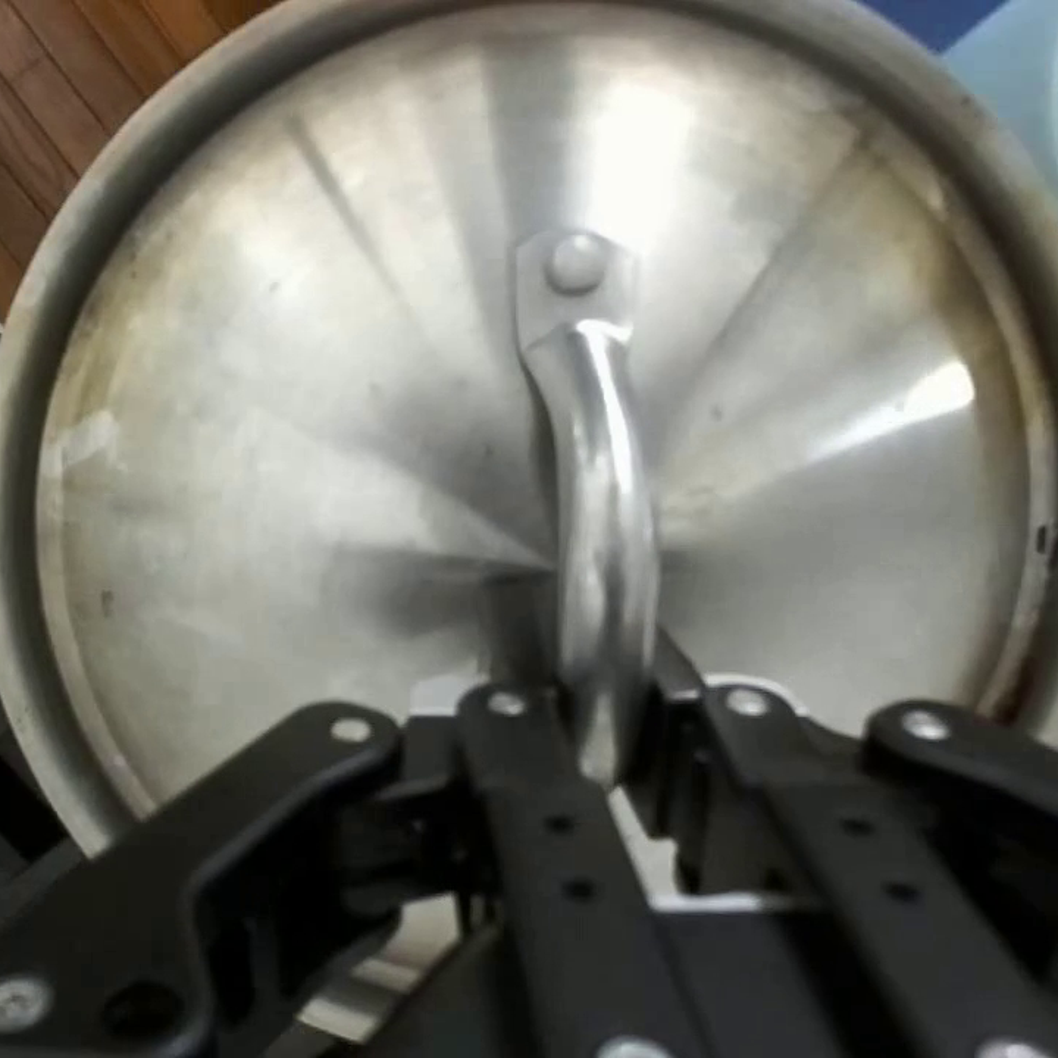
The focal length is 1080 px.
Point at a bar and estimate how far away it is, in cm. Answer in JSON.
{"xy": [598, 661], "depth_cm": 14.0}
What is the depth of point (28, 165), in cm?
123.6
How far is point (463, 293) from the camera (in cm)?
16.9
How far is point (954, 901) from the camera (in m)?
0.087
